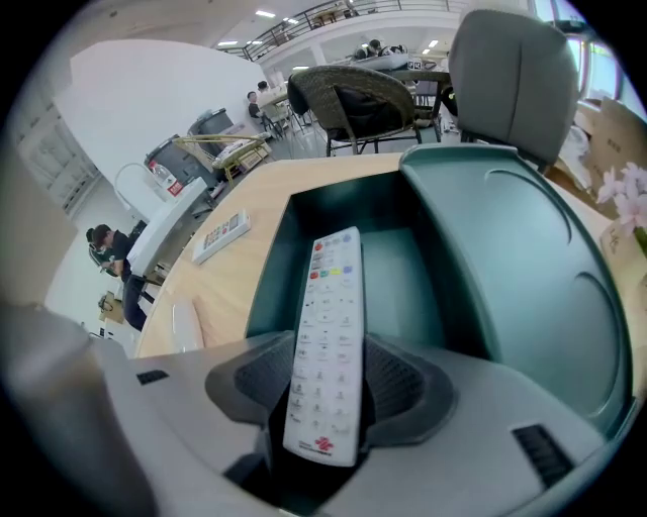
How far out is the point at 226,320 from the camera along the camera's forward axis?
6.37 inches

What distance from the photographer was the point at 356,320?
105 mm

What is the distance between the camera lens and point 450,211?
0.082m

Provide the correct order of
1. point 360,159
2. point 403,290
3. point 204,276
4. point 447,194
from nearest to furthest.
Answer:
point 447,194, point 403,290, point 204,276, point 360,159

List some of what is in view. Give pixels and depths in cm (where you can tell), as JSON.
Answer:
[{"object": "white remote control", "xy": [326, 344]}, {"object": "dark green container", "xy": [404, 273], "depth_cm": 13.0}]

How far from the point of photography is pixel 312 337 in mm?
108

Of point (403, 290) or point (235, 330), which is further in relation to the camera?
point (235, 330)

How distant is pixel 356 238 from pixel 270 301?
0.294 feet

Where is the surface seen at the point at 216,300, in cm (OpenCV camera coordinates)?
(-15.4, 5.9, 18.5)

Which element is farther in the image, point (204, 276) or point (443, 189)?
point (204, 276)

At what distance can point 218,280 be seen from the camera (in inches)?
8.11

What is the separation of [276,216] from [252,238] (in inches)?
2.17

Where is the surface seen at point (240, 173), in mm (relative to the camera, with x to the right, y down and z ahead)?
(-1372, -1362, 2064)

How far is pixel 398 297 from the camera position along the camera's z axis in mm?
121

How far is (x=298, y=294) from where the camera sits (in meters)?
0.149

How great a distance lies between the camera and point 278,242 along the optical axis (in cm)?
13.2

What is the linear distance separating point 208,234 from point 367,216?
300mm

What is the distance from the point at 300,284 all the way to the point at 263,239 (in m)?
0.113
